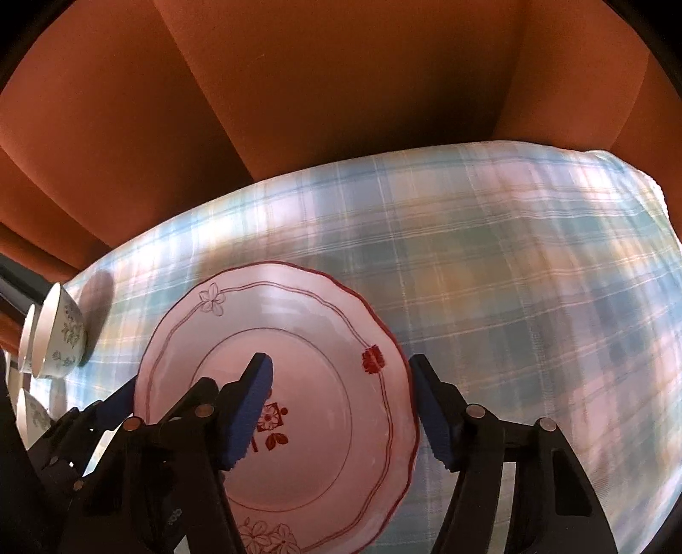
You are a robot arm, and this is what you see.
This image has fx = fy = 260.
Operator: Quick one: depth of pixel (283, 327)?
Robot: 146 millimetres
Operator: From the camera's point of view, is pixel (235, 402) or pixel (453, 221) farther away?
Robot: pixel (453, 221)
Operator: Quick one: depth of pixel (269, 314)?
Robot: 147 millimetres
Operator: How much is the distance from pixel (269, 314) to pixel (167, 198)?
Robot: 202 millimetres
Operator: I'm checking: pixel (221, 111) further than 270 millimetres from the camera? True or false?
Robot: false
Operator: How far back from the lens is pixel (343, 154)?
Robot: 202 millimetres
Operator: In three-dimensional space, how far apart are pixel (343, 154) and pixel (283, 327)?
Robot: 152 millimetres
Operator: From the camera's point of view, is pixel (167, 198) more than 600 millimetres away? True or false?
Robot: false
